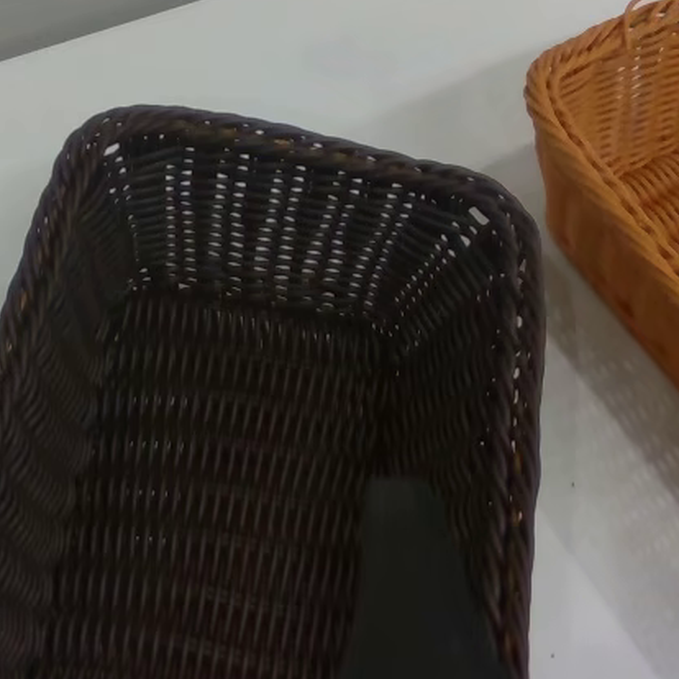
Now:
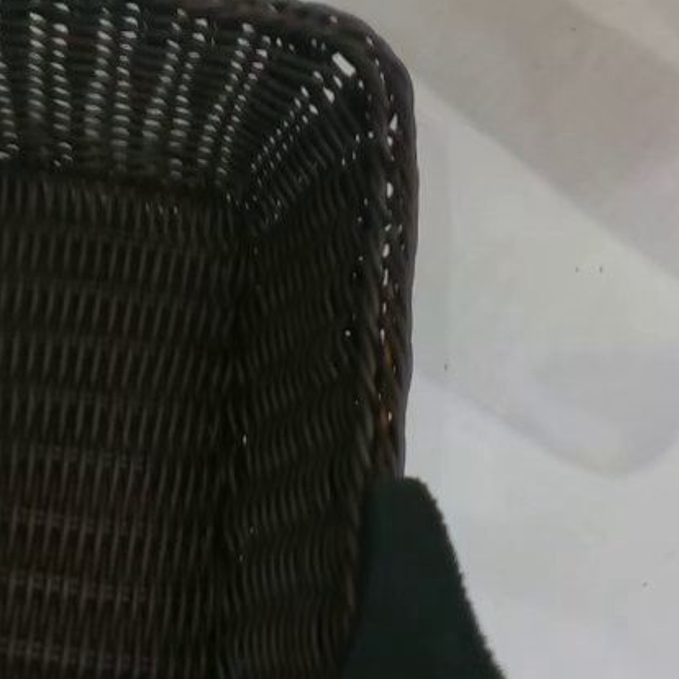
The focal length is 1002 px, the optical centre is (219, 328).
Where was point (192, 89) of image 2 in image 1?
[347, 234]
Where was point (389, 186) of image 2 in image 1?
[519, 318]
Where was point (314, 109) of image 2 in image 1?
[452, 252]
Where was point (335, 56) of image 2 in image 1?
[471, 209]
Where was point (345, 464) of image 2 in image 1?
[481, 554]
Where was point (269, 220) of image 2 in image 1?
[410, 347]
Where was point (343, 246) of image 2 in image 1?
[479, 369]
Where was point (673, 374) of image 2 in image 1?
out of view
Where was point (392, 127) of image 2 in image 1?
[522, 268]
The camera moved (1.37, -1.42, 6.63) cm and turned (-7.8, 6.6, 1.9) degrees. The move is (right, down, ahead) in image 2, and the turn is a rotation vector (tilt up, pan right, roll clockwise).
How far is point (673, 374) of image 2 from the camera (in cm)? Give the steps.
In image 1: out of view, so can't triangulate
Depth by eye ≈ 44.7 cm
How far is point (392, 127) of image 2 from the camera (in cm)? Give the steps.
In image 1: (522, 268)
Lens distortion: small
With the camera's turn undone = (522, 268) rotated by (7.8, -6.6, -1.9) degrees = (399, 124)
Disparity in x = 399 - 392 = 7 px, too small to triangulate
Depth by eye ≈ 35.4 cm
